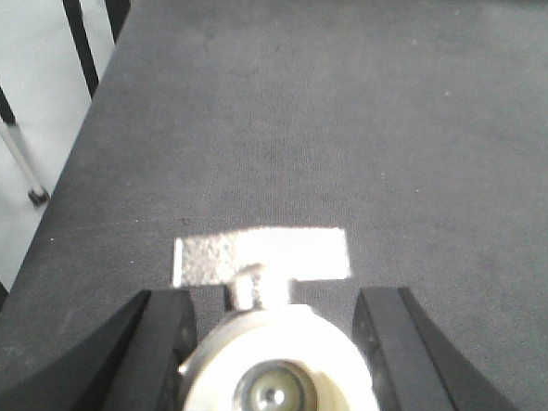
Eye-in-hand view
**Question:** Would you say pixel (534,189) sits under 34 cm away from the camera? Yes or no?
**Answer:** No.

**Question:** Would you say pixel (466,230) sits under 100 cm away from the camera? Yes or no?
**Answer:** Yes.

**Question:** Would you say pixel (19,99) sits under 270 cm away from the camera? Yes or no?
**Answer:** Yes.

